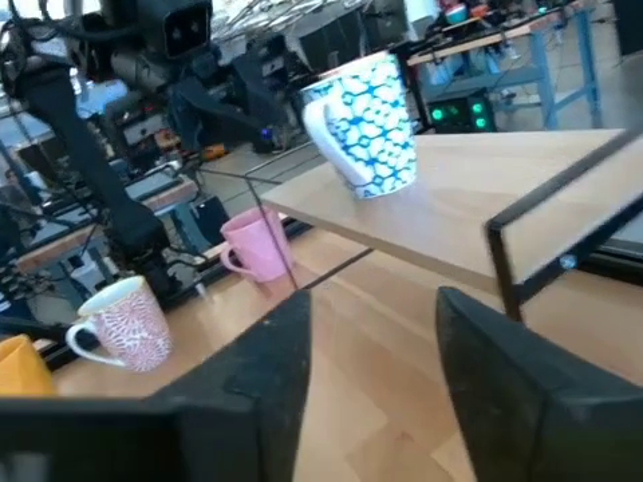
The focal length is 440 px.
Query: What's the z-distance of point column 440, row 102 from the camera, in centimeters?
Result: 351.7 cm.
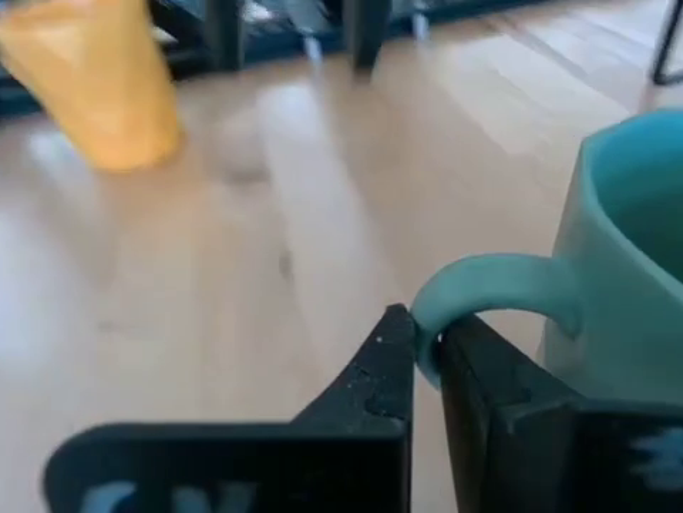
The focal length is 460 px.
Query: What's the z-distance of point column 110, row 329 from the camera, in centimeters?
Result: 22.1 cm.
